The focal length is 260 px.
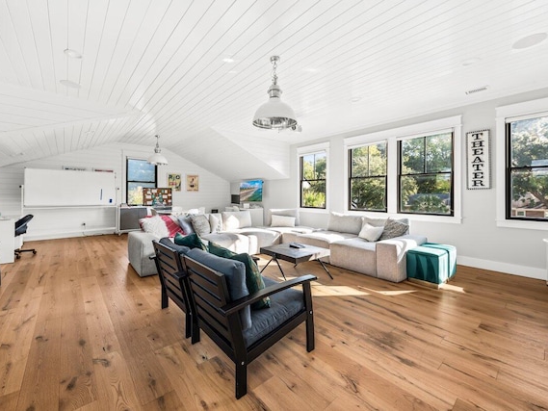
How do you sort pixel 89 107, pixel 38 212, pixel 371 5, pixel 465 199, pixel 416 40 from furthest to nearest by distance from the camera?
pixel 38 212 → pixel 465 199 → pixel 89 107 → pixel 416 40 → pixel 371 5

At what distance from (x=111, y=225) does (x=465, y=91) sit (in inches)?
332

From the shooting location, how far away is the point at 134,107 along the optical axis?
4.14m

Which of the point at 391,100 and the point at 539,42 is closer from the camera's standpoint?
the point at 539,42

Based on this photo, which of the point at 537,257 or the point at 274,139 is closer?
the point at 537,257

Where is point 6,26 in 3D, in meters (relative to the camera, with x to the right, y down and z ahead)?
(-1.95, -1.30, 1.84)

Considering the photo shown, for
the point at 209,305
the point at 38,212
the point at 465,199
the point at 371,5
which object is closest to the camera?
the point at 209,305

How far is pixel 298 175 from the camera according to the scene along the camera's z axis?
695 cm

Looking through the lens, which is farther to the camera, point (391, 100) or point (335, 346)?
point (391, 100)

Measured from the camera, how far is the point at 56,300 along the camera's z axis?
2.82 m

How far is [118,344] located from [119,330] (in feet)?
0.75

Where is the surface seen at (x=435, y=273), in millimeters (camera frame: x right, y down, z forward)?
(2009, 853, 3381)

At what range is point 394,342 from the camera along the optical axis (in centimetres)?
217

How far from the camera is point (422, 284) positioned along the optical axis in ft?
11.5

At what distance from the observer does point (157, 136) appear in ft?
21.4

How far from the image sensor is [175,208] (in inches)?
299

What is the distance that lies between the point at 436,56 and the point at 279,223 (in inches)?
167

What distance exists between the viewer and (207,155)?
24.8ft

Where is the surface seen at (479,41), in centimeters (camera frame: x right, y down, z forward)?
(192, -153, 256)

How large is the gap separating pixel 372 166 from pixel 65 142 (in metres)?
6.39

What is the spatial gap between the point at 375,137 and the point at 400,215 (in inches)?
63.1

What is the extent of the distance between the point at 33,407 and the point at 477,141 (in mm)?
5582

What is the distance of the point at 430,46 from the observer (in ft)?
8.56
